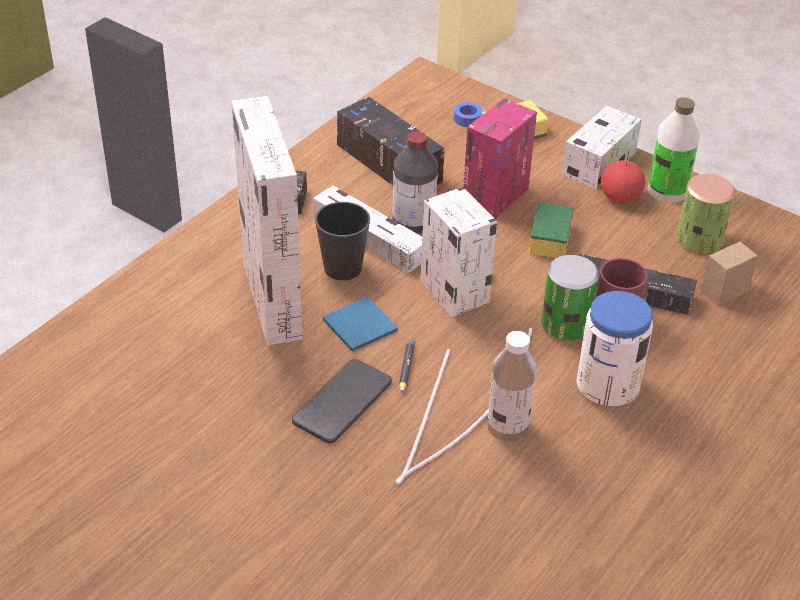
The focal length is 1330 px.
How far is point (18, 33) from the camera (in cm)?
398.6
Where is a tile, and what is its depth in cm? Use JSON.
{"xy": [360, 324], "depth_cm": 196.3}
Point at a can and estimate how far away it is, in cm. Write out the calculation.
Position in the image: (705, 213)
Endpoints: (696, 253), (714, 175)
Apparent size = √((714 − 696)² + (253 − 175)²) = 80 px
Real size ≈ 12.6 cm
Distance = focal length × real size / apparent size = 1330 × 12.6 / 80 = 209.5 cm
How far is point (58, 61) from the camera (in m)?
4.204
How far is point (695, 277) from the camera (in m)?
2.070
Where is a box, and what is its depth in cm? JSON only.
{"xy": [378, 137], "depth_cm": 220.1}
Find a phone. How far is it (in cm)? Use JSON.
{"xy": [341, 400], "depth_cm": 184.7}
